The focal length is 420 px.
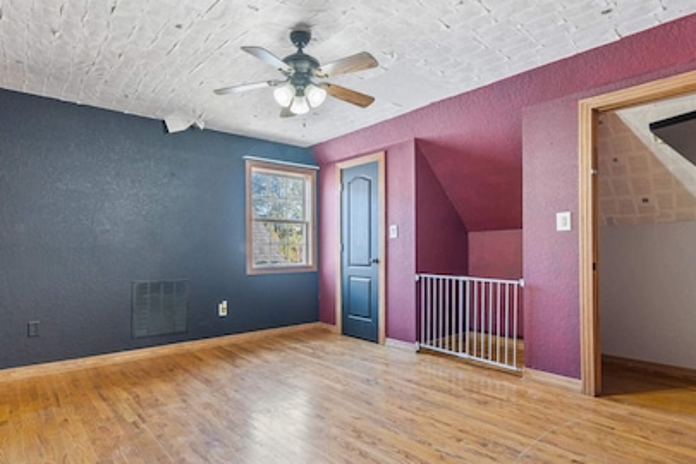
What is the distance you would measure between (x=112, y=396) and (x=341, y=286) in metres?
2.88

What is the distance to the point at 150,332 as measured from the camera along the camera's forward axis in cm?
417

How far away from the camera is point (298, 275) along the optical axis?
213 inches

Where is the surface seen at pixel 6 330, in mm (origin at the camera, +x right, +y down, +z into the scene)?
(-2952, 854, 3345)

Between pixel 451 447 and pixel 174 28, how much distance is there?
9.77 feet

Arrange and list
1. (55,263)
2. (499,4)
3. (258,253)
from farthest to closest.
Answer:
(258,253), (55,263), (499,4)

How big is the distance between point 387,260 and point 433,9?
2738mm

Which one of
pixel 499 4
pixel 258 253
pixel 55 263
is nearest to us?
pixel 499 4

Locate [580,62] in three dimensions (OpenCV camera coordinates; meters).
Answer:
(1.64, -1.20, 3.21)

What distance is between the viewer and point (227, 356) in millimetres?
4083

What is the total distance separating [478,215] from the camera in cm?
502

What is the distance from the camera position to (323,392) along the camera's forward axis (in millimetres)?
3083

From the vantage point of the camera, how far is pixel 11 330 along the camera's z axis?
3.37 metres

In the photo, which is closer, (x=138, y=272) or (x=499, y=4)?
(x=499, y=4)

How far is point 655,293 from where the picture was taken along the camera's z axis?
388 centimetres

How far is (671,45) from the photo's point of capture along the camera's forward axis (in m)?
2.84

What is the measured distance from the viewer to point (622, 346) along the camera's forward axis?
404cm

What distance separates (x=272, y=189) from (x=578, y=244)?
3.43 m

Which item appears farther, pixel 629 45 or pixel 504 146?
pixel 504 146

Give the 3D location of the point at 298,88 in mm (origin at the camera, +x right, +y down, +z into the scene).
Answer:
(-349, -948, 2824)

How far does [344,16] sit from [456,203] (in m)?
2.93

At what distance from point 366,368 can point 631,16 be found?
311 cm

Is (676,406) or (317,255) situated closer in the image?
(676,406)
